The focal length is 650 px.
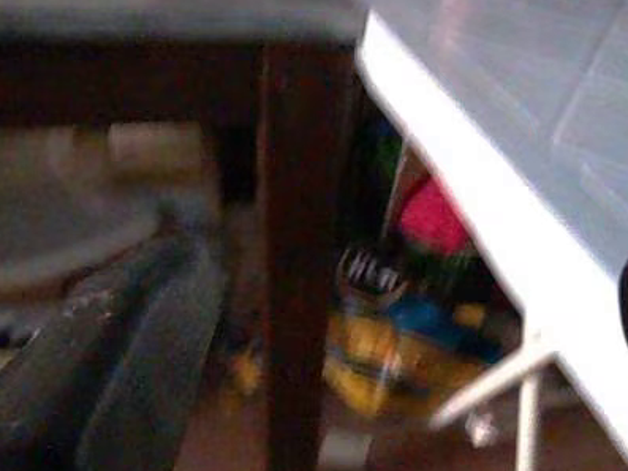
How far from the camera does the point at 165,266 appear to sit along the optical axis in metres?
0.085

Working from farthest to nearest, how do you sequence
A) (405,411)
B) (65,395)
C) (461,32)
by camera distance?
(405,411) > (461,32) > (65,395)

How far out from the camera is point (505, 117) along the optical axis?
1.039ft

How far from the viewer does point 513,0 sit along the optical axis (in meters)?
0.493

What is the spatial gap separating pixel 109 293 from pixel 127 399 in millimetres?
13

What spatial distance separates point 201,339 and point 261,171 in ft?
1.440

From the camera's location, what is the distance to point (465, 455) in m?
0.966

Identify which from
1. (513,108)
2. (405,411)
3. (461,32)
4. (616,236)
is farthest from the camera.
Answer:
(405,411)

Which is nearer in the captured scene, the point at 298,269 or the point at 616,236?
the point at 616,236

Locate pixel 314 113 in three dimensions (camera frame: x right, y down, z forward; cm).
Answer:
(0.1, -9.4, 49.1)

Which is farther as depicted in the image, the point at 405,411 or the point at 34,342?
the point at 405,411

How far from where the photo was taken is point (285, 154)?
51.4 cm

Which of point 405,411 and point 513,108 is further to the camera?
point 405,411

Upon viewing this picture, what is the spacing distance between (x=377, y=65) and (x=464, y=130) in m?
0.130

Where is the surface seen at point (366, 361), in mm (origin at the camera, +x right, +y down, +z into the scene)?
(73, 173, 881)

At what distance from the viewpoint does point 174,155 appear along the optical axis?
0.936m

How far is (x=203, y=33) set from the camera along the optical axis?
1.394 ft

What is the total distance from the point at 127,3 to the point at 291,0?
0.111 m

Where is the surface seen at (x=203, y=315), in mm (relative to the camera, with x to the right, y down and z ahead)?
(-16, 12, 95)

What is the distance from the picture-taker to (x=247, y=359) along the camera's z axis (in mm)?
1008

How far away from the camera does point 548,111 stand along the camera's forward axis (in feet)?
1.069

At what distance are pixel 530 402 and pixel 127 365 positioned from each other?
25.87 inches

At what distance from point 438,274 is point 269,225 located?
416 millimetres
